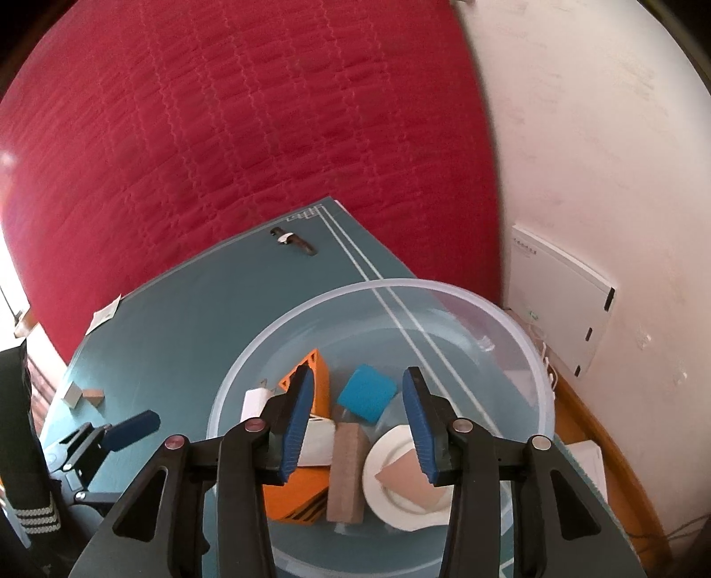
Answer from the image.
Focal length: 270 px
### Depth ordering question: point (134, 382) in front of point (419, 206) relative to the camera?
yes

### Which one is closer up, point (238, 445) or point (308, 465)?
point (238, 445)

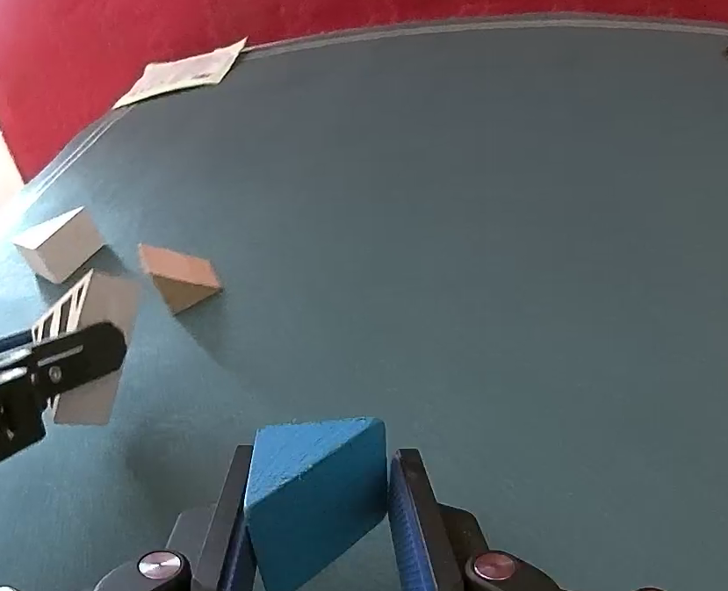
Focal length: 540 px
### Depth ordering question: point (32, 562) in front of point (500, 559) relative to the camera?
no

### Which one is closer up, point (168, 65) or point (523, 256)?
point (523, 256)

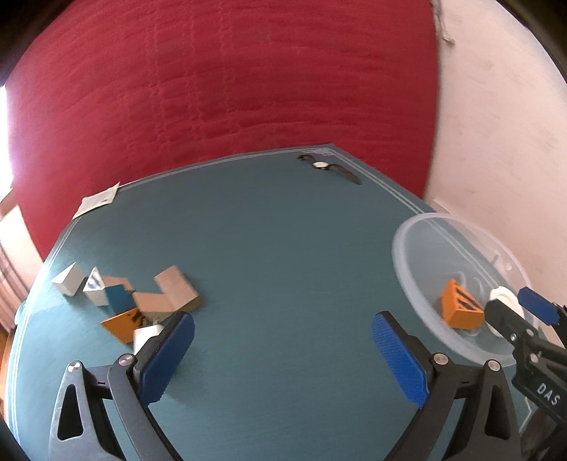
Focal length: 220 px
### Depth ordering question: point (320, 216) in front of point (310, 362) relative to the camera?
no

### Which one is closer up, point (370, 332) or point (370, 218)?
point (370, 332)

